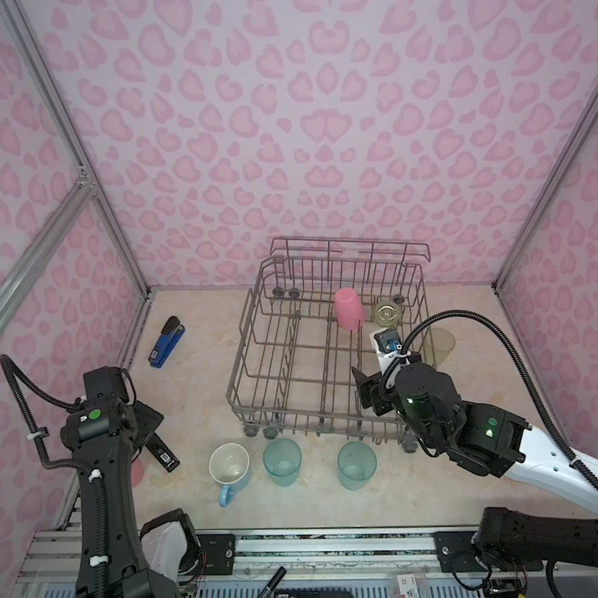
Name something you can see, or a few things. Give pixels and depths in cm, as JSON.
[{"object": "white blue ceramic mug", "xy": [228, 465], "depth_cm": 85.0}, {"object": "black stapler", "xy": [165, 457], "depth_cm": 84.3}, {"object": "olive translucent cup", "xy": [443, 339], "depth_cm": 98.4}]
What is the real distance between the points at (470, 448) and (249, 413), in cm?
47.1
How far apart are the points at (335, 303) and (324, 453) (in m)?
0.385
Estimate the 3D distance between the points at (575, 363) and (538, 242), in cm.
35.2
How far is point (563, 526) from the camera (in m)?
0.565
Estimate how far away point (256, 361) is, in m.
1.050
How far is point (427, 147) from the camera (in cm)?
92.8
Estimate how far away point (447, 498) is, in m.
0.822
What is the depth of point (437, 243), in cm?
114.1
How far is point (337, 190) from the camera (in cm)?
100.9
